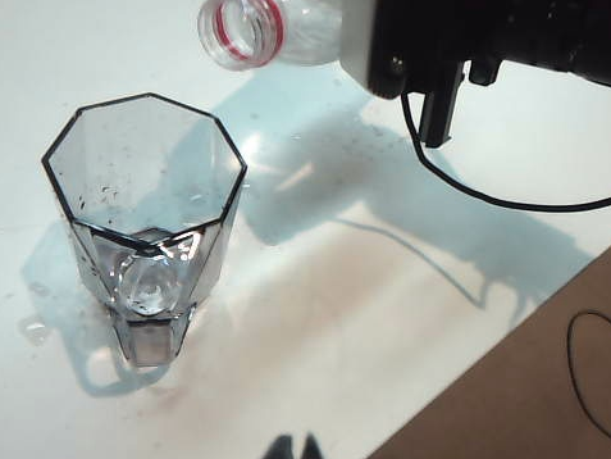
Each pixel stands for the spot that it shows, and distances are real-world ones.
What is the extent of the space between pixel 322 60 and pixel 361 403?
0.187 metres

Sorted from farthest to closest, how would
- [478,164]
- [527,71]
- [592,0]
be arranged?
[527,71] → [478,164] → [592,0]

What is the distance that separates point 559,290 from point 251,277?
21.4cm

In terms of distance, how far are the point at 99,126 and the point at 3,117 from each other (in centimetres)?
14.8

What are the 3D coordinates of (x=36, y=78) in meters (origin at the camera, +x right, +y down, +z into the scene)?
(-0.179, -0.101, 0.406)

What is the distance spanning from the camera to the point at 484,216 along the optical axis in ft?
1.371

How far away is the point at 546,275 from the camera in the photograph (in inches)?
15.75

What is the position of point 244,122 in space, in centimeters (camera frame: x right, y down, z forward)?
(-4.4, -7.7, 42.2)

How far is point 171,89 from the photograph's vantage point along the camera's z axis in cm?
42.5

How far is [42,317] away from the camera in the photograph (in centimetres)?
32.1

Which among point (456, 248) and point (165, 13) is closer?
point (456, 248)

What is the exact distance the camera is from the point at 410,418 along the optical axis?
328 mm

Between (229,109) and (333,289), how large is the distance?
0.513 ft

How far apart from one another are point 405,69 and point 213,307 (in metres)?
0.171

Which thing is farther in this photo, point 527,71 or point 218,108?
point 527,71

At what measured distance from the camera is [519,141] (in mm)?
469

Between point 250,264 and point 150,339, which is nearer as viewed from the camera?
point 150,339

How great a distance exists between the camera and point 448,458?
0.339 metres

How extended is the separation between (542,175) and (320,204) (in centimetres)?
19.0

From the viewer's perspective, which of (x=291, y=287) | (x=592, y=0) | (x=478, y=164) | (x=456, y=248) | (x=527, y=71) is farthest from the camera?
(x=527, y=71)

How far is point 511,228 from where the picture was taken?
41.7 centimetres

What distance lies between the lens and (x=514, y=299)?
1.257ft

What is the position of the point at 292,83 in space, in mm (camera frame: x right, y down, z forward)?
(-10, -113, 452)
